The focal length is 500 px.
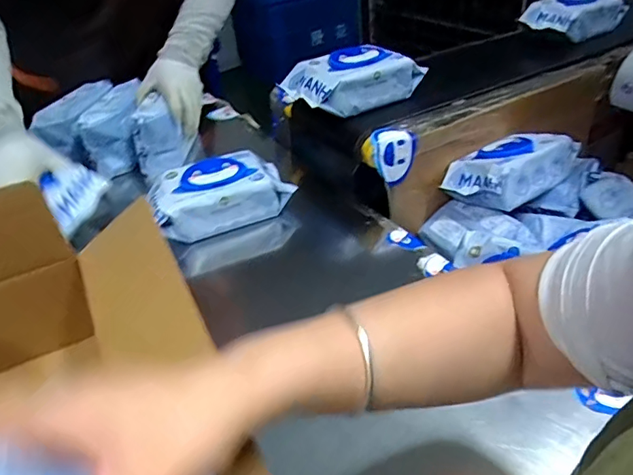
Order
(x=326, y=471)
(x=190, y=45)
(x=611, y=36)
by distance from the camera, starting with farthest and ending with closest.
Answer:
(x=611, y=36) → (x=190, y=45) → (x=326, y=471)

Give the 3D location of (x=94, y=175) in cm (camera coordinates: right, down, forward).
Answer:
(-33.5, -9.3, 74.8)

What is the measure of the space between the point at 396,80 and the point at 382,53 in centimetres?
5.7

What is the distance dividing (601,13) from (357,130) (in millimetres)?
908

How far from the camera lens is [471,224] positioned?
0.802m

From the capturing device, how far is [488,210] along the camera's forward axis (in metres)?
0.805

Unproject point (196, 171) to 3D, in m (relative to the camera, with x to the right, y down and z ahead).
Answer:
(-0.185, -0.102, 0.764)

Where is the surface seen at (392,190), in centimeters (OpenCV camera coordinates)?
(12.2, -7.6, 80.4)

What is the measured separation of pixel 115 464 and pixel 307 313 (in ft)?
2.838

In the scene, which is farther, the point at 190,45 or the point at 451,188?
the point at 190,45

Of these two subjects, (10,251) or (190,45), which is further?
(190,45)

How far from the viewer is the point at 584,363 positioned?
280 mm

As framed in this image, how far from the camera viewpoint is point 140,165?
0.939 m

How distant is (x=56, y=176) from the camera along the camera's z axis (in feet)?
2.431

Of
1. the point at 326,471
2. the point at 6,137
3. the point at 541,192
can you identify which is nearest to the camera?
the point at 326,471

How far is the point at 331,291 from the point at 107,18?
691mm

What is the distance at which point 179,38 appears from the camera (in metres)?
1.000

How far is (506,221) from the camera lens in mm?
775

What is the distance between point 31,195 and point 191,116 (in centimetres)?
56.8

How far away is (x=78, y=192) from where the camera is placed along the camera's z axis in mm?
727

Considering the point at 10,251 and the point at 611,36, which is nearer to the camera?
the point at 10,251

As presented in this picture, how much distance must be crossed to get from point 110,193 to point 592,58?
3.455 feet

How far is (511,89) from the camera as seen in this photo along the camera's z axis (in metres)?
0.914
